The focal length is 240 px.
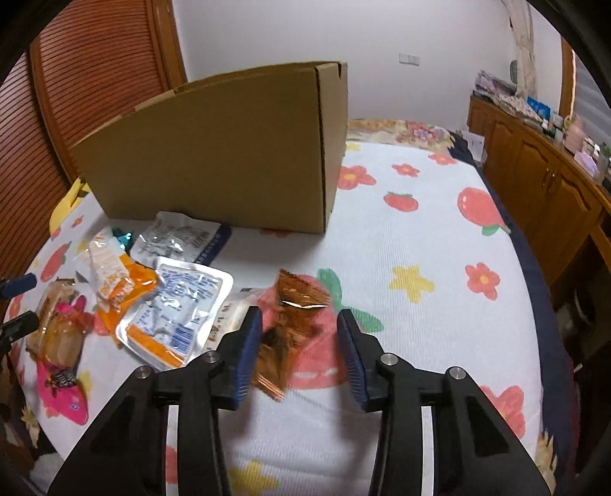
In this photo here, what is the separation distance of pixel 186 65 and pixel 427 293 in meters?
2.489

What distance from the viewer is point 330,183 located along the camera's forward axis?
0.557 feet

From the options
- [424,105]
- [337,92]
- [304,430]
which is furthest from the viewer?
[424,105]

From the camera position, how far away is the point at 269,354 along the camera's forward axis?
4.53 inches

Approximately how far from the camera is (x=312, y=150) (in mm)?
130

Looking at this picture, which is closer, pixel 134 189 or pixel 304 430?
pixel 304 430

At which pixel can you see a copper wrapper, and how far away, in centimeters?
(294,317), 11.8 centimeters

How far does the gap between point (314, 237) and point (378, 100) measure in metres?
1.971

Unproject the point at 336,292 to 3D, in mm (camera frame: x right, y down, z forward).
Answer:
(24, 26, 148)

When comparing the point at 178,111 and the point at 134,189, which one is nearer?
the point at 178,111

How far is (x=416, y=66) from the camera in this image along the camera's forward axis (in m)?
1.248

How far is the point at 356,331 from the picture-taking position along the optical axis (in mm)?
96

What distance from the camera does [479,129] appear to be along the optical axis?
1.252 m

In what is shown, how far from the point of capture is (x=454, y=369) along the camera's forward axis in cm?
6.3

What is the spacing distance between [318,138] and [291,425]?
15.6cm

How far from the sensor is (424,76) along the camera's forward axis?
129.2 cm

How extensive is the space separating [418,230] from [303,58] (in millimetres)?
1964

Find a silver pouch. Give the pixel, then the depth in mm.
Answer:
(180, 305), 135 mm

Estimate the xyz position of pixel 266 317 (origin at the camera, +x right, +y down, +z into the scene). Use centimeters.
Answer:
(-1.7, 3.4, 12.0)
